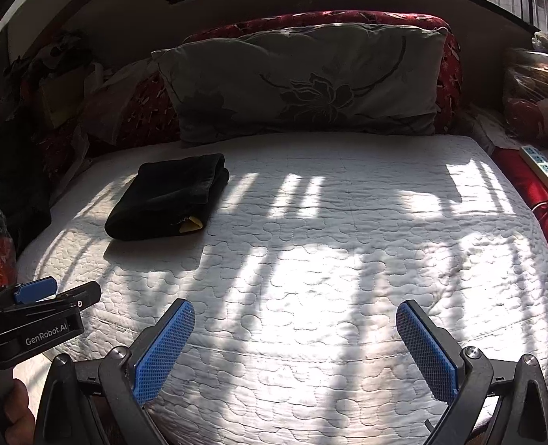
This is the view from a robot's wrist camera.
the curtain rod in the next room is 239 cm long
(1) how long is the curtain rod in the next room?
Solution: 239 cm
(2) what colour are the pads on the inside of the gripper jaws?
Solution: blue
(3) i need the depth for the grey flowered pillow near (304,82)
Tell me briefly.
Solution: Roughly 44.0 cm from the viewpoint.
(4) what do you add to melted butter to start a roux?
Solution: flour
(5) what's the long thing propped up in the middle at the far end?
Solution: it's a long pillow with a flower design on it.
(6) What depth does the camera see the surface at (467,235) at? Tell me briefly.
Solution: The camera is 25.3 cm from the surface at (467,235).
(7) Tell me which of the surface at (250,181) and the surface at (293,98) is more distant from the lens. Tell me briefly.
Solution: The surface at (293,98), by depth.
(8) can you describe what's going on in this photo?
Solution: a gripper is reaching over a bed with a white quilted cover, and sunlight is making bright patches and shadows across it. there's a folded dark cloth on the left side and a long pillow with a flower design at the back. some cluttered stuff sits around the edges, with red patterned fabric behind the pillow.
